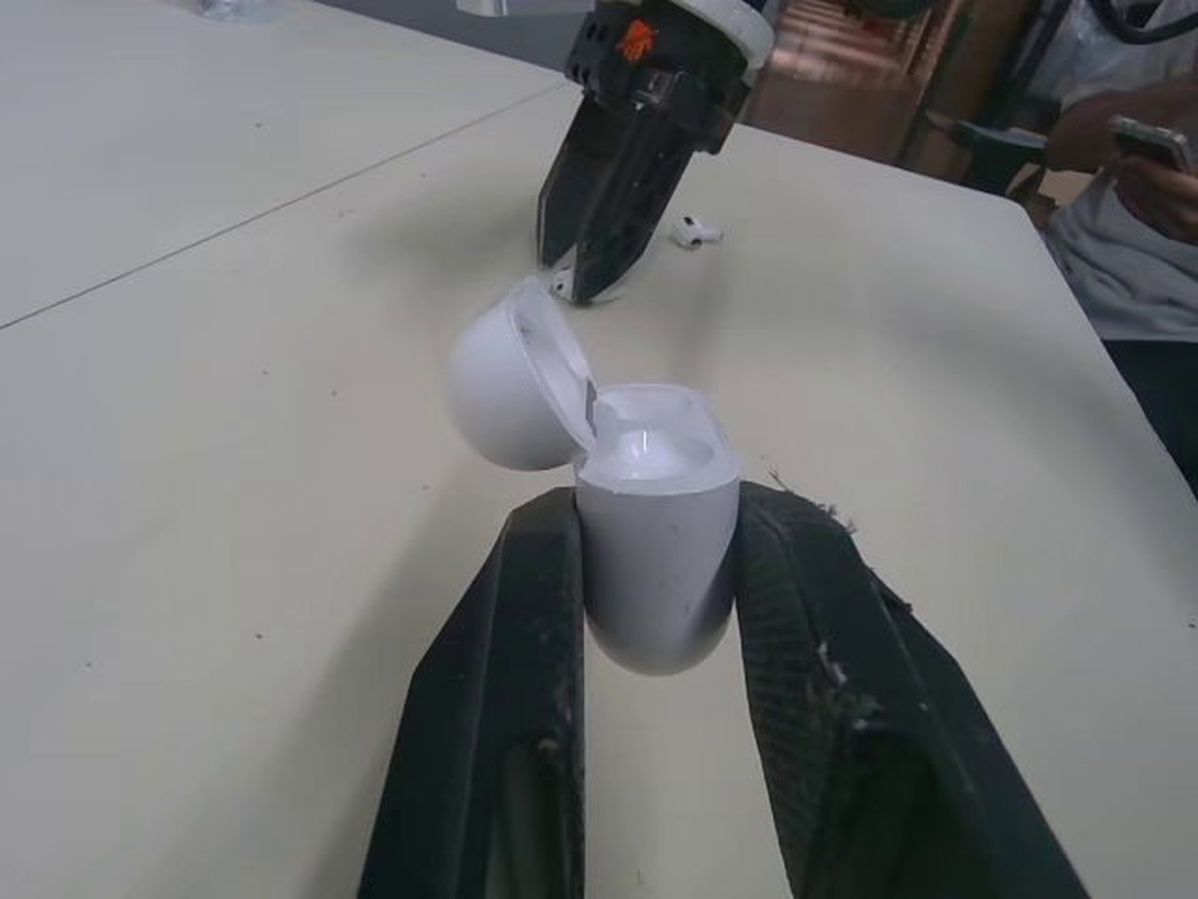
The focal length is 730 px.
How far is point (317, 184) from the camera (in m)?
0.359
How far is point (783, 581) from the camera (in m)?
0.072
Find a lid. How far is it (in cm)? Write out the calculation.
Position in the image: (521, 392)
Opposite edges: (479, 318), (564, 464)
Apparent size = √((564 − 479)² + (464 − 318)²) = 169 px
Real size ≈ 2.1 cm
Depth = focal length × real size ÷ apparent size = 730 × 2.1 ÷ 169 = 9.1 cm
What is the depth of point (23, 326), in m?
0.228
